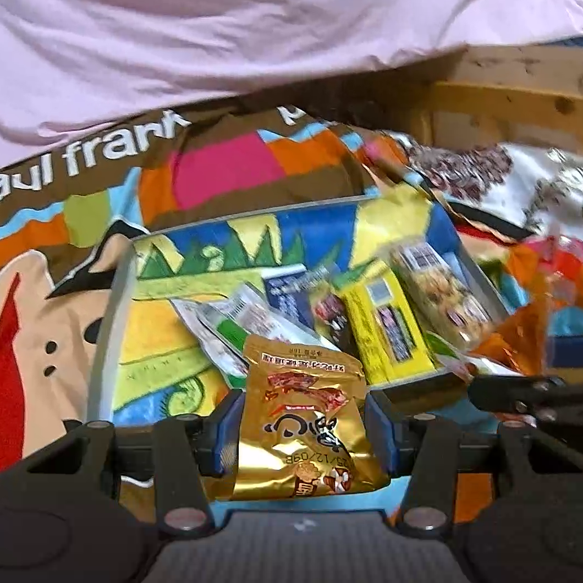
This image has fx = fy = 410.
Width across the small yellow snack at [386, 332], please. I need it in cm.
4.9 centimetres.
